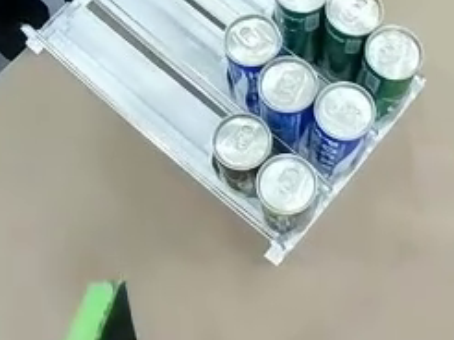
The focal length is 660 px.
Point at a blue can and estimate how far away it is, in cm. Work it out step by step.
Pixel: (342, 111)
Endpoints: (312, 116), (362, 141)
Size in pixels = sqrt((362 - 312)^2 + (141 - 116)^2) = 56 px
True size: about 4.6 cm
Distance from the camera = focal length * true size / size in pixels = 660 * 4.6 / 56 = 54.2 cm
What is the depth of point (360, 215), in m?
0.669
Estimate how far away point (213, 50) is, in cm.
72.1
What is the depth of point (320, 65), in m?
0.707
